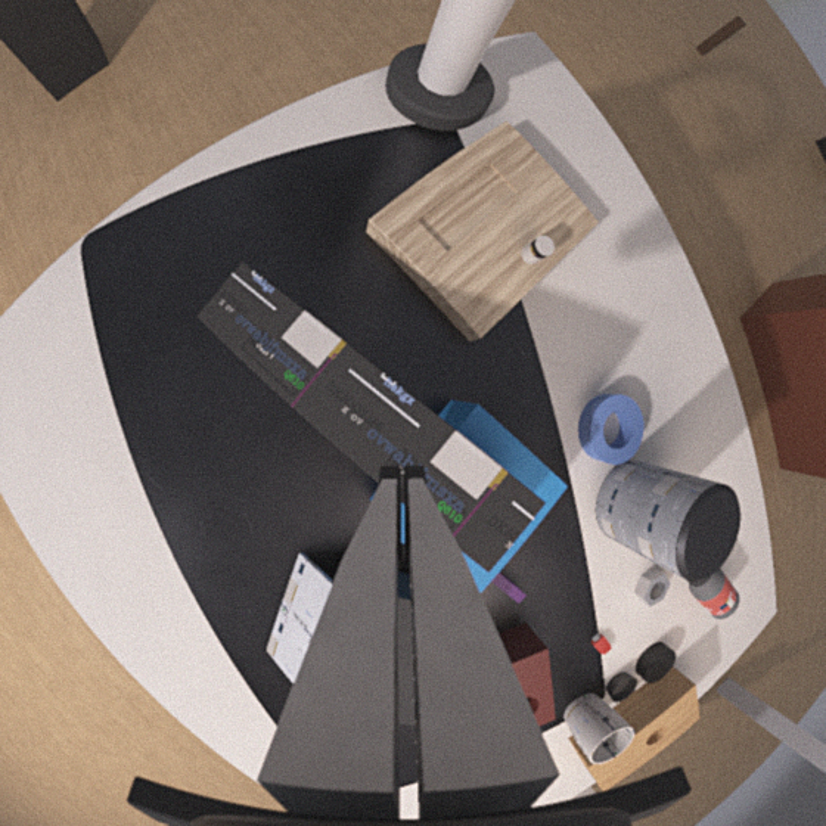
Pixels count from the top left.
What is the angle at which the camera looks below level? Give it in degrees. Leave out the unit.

79

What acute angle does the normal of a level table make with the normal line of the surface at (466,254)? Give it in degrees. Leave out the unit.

0

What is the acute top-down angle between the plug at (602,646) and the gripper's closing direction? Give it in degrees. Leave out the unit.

51

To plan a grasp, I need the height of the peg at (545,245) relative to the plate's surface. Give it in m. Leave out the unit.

0.02

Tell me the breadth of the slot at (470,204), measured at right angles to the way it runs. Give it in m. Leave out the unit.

0.03

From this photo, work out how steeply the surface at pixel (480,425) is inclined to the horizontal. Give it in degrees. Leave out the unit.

0

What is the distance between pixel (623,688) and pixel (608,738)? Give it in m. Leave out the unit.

0.06

